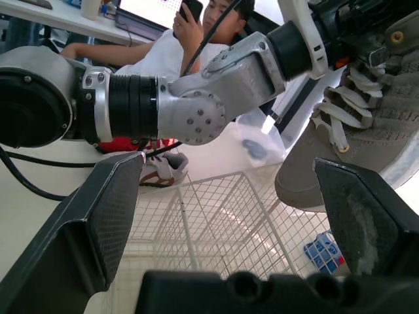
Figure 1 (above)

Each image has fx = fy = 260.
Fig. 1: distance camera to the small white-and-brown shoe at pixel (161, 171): 42.8 cm
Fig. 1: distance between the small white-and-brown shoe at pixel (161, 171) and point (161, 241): 12.4 cm
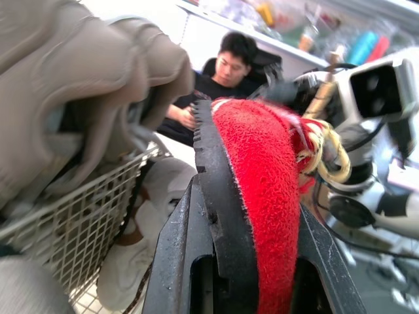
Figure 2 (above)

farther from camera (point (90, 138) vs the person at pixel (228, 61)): the person at pixel (228, 61)
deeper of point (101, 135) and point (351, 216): point (351, 216)
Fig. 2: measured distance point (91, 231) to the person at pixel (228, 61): 112.7 cm
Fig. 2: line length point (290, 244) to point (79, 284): 27.2 cm
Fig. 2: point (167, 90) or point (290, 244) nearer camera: point (290, 244)
